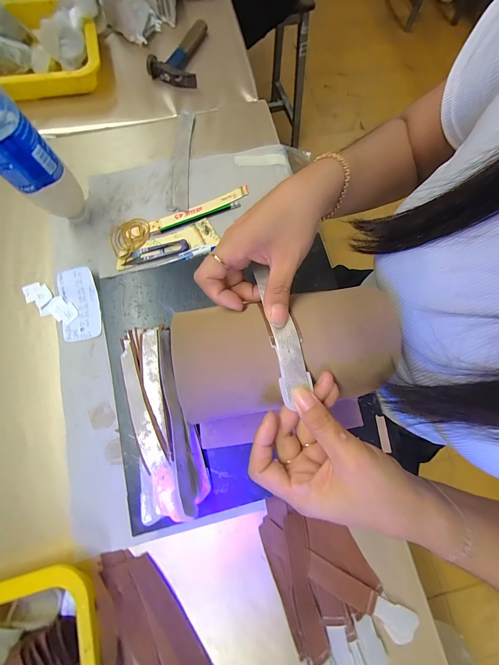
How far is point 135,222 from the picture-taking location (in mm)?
427

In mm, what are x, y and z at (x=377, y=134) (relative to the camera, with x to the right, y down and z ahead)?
(134, -207, 287)

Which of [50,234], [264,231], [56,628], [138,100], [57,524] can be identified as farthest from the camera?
[138,100]

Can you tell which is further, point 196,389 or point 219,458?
point 219,458

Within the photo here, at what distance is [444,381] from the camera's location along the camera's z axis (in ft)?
0.661

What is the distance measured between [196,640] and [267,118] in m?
0.754

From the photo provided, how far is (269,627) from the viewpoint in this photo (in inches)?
12.23

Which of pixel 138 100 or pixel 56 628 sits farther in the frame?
pixel 138 100

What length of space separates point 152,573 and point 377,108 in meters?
2.145

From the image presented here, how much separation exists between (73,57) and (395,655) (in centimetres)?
97.3

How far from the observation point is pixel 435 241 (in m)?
0.199

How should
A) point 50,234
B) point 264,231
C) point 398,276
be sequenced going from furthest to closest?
point 50,234 → point 398,276 → point 264,231

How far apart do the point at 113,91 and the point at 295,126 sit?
3.429 ft

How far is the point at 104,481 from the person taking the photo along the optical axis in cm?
34.5

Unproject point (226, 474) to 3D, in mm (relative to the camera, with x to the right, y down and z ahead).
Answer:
(-25, 159, 309)

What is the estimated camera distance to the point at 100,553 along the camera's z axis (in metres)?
0.323

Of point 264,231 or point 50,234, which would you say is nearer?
point 264,231

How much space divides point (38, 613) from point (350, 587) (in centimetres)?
34.2

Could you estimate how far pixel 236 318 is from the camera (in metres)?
0.229

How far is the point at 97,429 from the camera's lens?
0.357 meters

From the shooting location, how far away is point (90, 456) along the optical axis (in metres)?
0.352

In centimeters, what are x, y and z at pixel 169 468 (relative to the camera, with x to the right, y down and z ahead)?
(-7.6, 12.9, 26.1)

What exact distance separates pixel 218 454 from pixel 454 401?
23.4 centimetres
